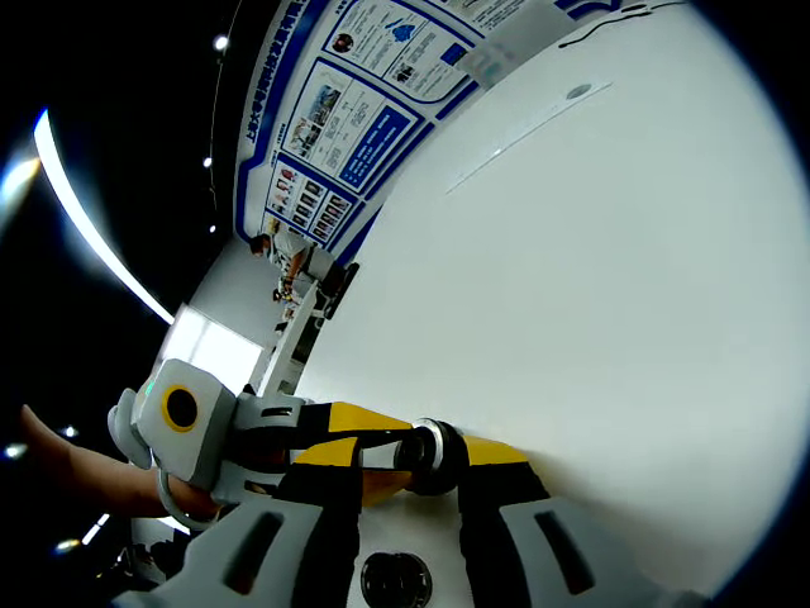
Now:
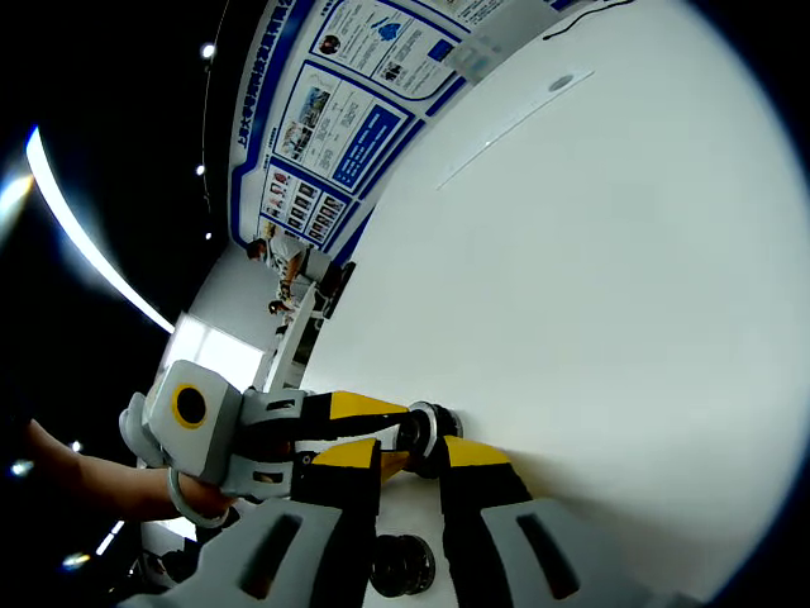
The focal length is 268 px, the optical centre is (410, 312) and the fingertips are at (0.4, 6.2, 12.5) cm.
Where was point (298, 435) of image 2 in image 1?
[292, 444]
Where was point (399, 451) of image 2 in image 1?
[401, 470]
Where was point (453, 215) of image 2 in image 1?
[462, 222]
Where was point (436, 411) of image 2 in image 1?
[442, 428]
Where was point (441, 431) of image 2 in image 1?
[448, 449]
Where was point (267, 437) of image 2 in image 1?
[261, 445]
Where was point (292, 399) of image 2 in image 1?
[289, 407]
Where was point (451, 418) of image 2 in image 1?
[458, 436]
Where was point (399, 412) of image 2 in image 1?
[402, 428]
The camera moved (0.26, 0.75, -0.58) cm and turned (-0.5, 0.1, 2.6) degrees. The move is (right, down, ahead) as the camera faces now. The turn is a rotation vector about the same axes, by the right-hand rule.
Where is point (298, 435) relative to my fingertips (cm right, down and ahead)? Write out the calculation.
In image 1: (292, 444)
Lens distortion: too large to triangulate
Estimated depth ≈ 15.2 cm
Right of the camera ≈ -7.4 cm
Down from the camera ≈ 8.1 cm
Offset = (right, down, depth) − fingertips = (-7.4, 8.1, 15.2) − (0.4, 6.2, 12.5) = (-7.8, 1.9, 2.7) cm
Between the fingers? no
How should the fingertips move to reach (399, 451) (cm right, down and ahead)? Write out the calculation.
In image 1: (401, 470)
Lens distortion: too large to triangulate
Estimated depth ≈ 13.1 cm
Right of the camera ≈ -0.6 cm
Down from the camera ≈ 7.5 cm
Offset = (right, down, depth) − fingertips = (-0.6, 7.5, 13.1) − (0.4, 6.2, 12.5) = (-1.0, 1.3, 0.6) cm
Between the fingers? maybe
